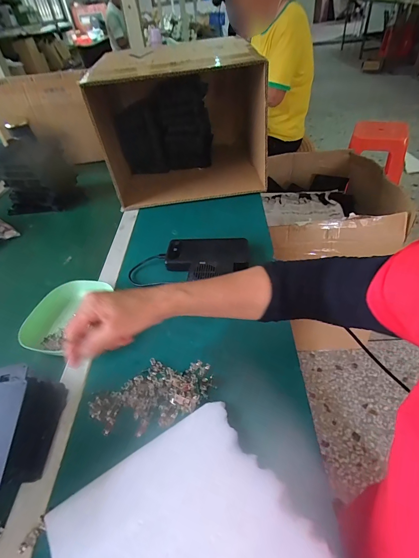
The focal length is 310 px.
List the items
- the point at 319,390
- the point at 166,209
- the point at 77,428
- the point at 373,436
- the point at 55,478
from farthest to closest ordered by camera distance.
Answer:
the point at 319,390 → the point at 373,436 → the point at 166,209 → the point at 77,428 → the point at 55,478

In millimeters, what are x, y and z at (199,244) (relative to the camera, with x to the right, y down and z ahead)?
(-19, -67, 589)

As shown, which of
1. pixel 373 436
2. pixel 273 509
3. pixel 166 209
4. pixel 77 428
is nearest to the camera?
pixel 273 509

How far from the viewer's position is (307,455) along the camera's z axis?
338 millimetres

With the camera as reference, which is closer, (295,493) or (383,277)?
(383,277)

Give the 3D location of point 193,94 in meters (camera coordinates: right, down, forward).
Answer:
(-0.038, -0.448, 0.740)

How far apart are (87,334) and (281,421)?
0.816ft

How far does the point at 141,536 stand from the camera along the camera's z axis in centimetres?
29.3

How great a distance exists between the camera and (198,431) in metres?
0.36

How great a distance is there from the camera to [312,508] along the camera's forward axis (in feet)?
1.00

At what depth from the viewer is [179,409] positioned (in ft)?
1.27

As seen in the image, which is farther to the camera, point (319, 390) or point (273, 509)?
point (319, 390)

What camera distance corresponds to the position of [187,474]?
1.081 feet

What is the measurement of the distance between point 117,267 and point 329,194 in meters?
0.98

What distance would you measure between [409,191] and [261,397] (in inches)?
87.65

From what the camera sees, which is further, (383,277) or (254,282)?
(254,282)

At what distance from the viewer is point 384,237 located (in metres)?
0.87

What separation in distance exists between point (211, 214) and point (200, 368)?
1.274ft

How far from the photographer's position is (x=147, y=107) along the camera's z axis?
2.428 ft

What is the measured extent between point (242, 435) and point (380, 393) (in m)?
0.96

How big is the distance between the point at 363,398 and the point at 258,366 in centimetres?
88.3

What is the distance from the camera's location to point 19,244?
687mm

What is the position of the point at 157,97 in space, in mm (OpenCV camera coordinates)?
(-124, -429, 723)
